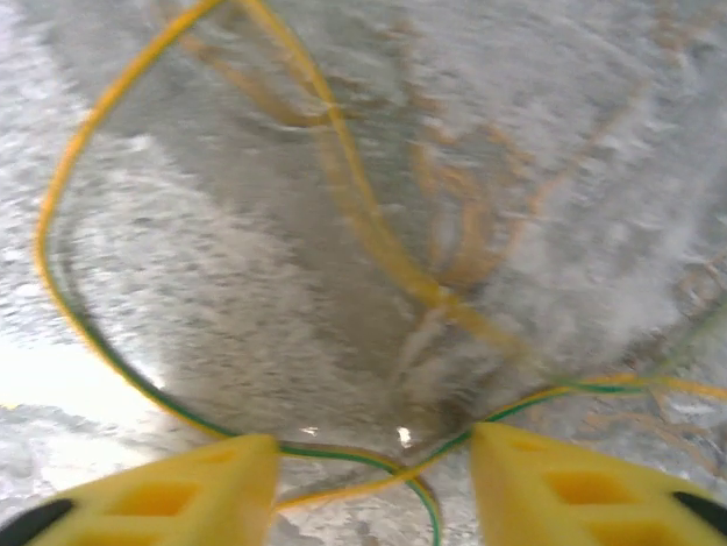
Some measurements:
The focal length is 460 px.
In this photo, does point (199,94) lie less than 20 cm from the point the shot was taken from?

yep

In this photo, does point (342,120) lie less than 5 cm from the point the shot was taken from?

nope

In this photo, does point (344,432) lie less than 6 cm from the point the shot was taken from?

nope

